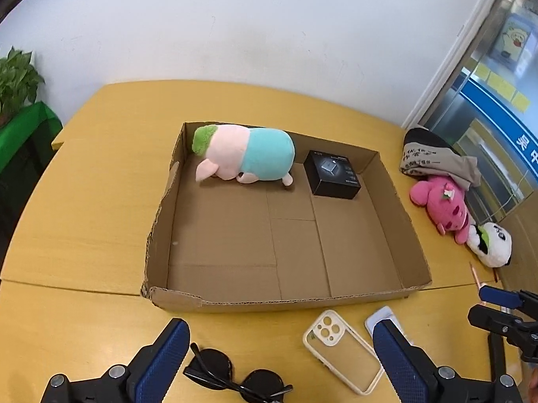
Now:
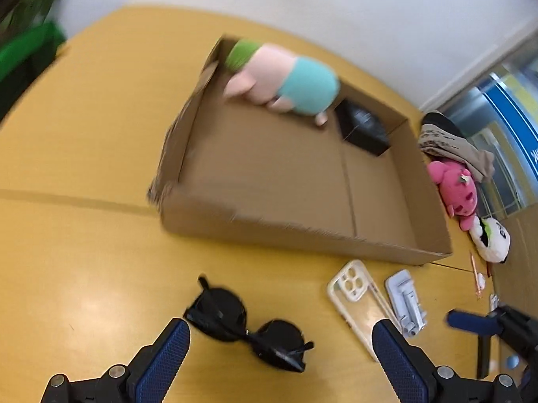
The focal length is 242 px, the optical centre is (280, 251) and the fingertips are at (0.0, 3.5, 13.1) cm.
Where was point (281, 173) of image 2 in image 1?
[253, 244]
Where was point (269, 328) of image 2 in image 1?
[252, 377]
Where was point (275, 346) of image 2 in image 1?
[257, 391]
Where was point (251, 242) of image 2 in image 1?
[229, 312]
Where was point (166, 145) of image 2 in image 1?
[148, 250]
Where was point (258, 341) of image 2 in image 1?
[243, 388]
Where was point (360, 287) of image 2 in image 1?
[338, 332]
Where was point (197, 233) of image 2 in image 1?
[186, 311]
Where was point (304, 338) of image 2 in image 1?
[283, 382]
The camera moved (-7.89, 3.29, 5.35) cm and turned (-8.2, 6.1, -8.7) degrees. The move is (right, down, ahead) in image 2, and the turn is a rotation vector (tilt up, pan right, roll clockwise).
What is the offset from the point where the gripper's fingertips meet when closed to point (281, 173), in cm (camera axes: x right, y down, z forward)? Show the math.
Match in image 1: (253, 244)
Lens distortion: small
Without the rotation = (253, 244) rotated by (8.2, -6.1, 8.7) degrees = (230, 202)
Disparity in x = 230 - 281 = -51 px
Pixels from centre = 230 - 280 = -50 px
Depth = (focal length * move right - pixels from centre * move ahead) / disparity = (242 * (-7.89) - (-50) * 5.35) / (-51) = (-1909.38 - (-267.5)) / (-51) = -1641.88 / (-51) = 32.2 cm
Right of the camera ~ 0.0 cm
Down from the camera ~ -10.8 cm
From the fingertips = (right, down, depth) - fingertips = (0.0, -10.8, 32.2) - (0.0, 3.5, 13.1) = (0.0, -14.3, 19.1) cm
Between the fingers? no
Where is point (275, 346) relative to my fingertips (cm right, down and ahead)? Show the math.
Match in image 1: (257, 391)
Lens distortion: too large to triangulate
Depth ~ 23.7 cm
Right of the camera ~ -0.6 cm
Down from the camera ~ 9.7 cm
From the fingertips = (right, down, depth) - fingertips = (-0.6, 9.7, 23.7) - (0.0, 3.5, 13.1) = (-0.6, 6.2, 10.6) cm
Between the fingers? no
